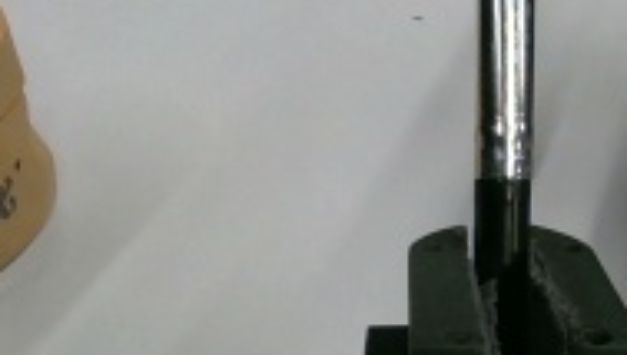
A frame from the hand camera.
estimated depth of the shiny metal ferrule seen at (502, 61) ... 0.09 m.
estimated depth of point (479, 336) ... 0.08 m.
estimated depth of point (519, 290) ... 0.09 m.
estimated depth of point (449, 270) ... 0.09 m.
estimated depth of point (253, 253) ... 0.27 m.
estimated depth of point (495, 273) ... 0.09 m.
